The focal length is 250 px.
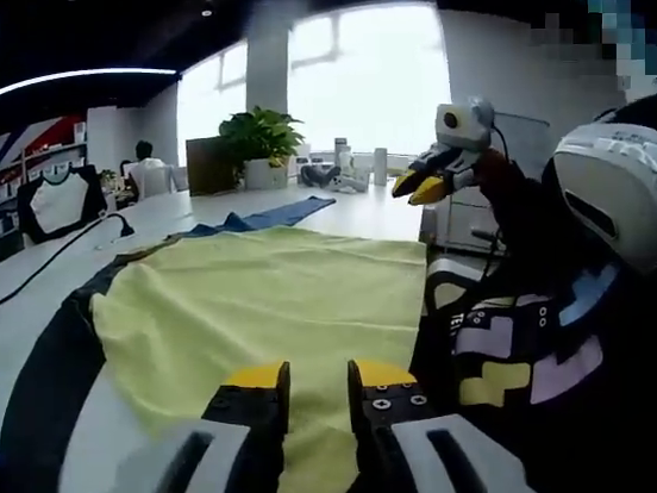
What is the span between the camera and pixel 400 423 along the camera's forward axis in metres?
0.061

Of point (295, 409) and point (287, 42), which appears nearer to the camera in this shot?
point (295, 409)

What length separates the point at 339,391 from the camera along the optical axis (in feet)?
0.442

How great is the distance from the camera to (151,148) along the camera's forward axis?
7.488 ft

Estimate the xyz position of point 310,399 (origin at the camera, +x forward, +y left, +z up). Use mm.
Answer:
(128, 10, -90)

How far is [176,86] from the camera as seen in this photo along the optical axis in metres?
3.162

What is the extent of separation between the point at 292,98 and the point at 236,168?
2.009 meters

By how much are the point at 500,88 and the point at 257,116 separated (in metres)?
2.095

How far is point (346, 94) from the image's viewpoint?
2277mm

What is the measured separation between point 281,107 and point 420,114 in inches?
61.03

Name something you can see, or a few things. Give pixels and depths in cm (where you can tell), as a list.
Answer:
- yellow garment [266, 300]: 23.1 cm
- dark template [44, 376]

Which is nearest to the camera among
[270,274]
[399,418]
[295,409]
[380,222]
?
[399,418]

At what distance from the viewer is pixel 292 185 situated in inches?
44.21

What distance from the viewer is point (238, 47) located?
8.267ft

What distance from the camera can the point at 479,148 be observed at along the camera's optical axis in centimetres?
27.5

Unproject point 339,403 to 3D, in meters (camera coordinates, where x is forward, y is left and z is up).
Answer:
(0.126, -0.007, -0.091)

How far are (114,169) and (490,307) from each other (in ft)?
18.248

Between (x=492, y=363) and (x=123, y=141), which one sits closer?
(x=492, y=363)
